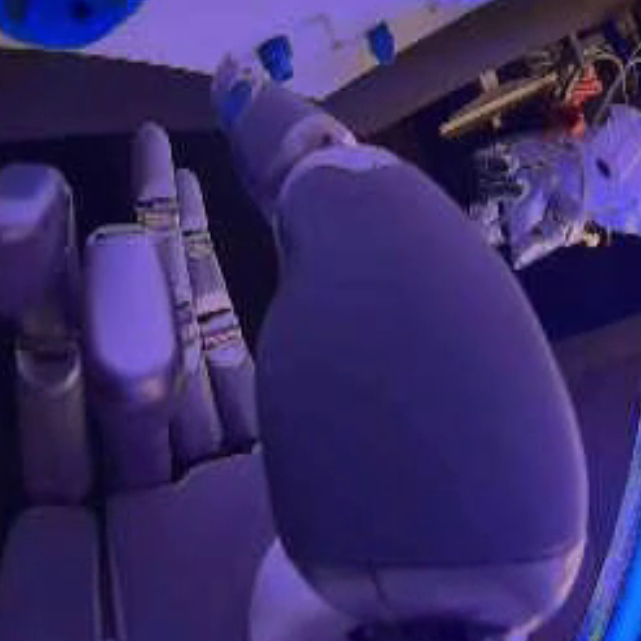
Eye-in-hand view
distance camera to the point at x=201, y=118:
10.7 in
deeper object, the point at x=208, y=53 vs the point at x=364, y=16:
the point at x=364, y=16
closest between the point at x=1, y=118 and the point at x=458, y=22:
the point at x=1, y=118
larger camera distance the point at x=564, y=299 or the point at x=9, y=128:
the point at x=564, y=299
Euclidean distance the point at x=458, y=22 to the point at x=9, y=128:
14.9 in
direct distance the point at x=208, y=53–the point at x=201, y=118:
4.3 in
